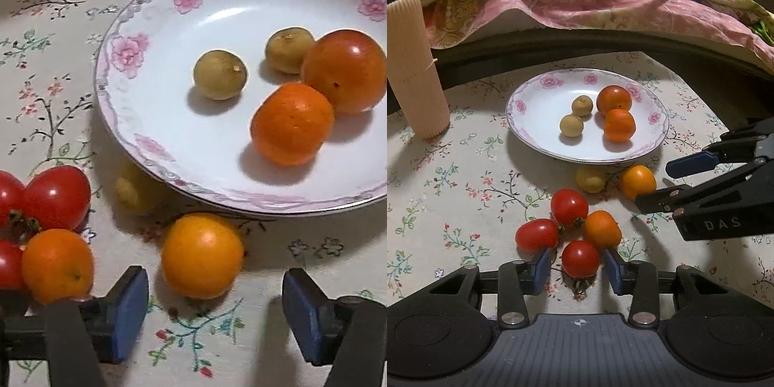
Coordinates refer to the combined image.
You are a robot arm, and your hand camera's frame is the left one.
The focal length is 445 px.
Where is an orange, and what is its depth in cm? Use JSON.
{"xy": [203, 254], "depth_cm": 16.1}
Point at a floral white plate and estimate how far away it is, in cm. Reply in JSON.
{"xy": [151, 12], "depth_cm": 24.0}
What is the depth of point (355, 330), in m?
0.086
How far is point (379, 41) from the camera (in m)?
0.237
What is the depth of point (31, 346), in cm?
8.9
